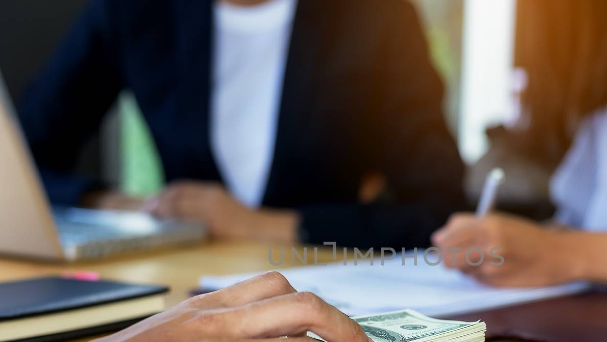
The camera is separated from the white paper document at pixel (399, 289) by 91.2 cm.
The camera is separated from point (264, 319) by 67.8 cm.
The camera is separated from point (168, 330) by 67.3 cm.
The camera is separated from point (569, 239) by 97.8 cm.
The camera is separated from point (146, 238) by 113.0 cm.
